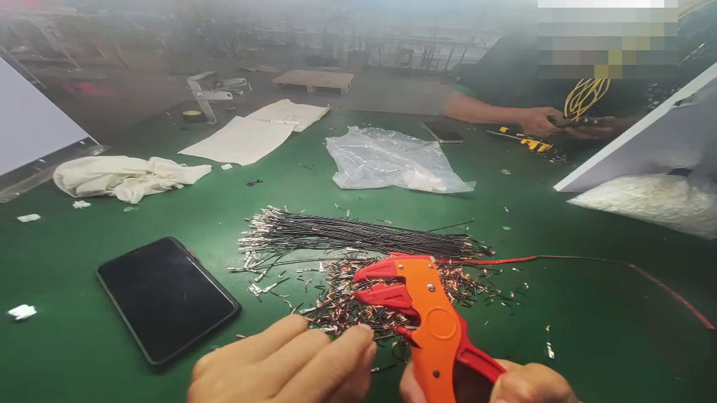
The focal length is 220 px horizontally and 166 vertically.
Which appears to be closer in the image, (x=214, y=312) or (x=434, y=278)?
(x=434, y=278)

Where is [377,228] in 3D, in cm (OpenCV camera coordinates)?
(2.8, 5.4, 32.4)

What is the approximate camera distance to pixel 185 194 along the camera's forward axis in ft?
1.237

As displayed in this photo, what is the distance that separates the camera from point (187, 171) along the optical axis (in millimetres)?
406

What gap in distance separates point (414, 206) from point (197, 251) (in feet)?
1.083

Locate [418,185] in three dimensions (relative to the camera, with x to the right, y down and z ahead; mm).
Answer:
(109, -39, 398)

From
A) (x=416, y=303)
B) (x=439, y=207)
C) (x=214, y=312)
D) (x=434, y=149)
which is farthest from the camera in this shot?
(x=434, y=149)

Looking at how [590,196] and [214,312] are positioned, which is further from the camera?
[590,196]

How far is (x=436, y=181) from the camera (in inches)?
15.52

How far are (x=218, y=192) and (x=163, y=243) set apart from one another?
0.139m

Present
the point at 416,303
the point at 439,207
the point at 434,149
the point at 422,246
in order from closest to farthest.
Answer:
the point at 416,303, the point at 422,246, the point at 439,207, the point at 434,149

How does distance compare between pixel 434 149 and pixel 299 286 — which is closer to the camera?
pixel 299 286

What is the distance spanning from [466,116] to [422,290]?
755mm

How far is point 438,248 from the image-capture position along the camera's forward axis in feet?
0.987

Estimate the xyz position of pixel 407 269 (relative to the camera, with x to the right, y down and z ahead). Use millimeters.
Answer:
(38, 70, 167)

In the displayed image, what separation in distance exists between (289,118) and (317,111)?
0.106 m

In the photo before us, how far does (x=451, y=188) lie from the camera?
1.286 feet

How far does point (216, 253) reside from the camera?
0.287 m

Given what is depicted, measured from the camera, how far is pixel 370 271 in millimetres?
161

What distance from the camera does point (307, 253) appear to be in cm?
29.4

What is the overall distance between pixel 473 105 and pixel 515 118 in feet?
0.429

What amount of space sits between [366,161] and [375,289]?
1.095 ft

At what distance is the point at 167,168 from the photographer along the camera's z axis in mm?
388
